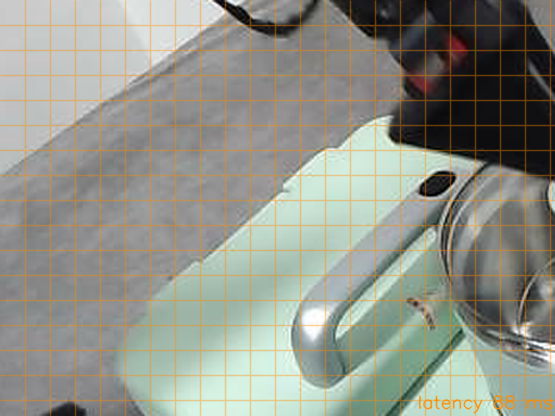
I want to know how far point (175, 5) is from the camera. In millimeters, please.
1528
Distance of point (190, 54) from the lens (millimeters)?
1015
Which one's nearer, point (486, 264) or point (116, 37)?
point (486, 264)
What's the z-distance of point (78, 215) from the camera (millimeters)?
830
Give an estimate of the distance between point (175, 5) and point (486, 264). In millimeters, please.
1223
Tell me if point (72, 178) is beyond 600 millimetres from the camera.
yes
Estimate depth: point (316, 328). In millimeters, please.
417
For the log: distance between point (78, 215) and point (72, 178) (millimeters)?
71
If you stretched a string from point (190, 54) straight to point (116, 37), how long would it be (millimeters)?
731
